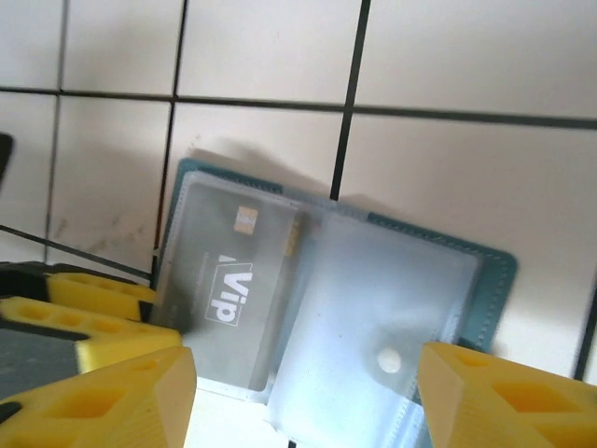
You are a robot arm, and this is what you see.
Prompt: Tell me: the spot at pixel (248, 252) or the spot at pixel (500, 186), which is nearer the camera?
Response: the spot at pixel (500, 186)

Prompt: Is the spot at pixel (489, 286) at a shallower depth than the spot at pixel (292, 228)? Answer yes or no.
Response: yes

Prompt: From the camera, how far is the spot at pixel (394, 105)?
Response: approximately 15.0 cm

Prompt: What's the camera depth reading for the spot at pixel (481, 79)?
Response: approximately 13.6 cm

Prompt: i need the depth for the spot at pixel (477, 80)
Response: approximately 13.7 cm

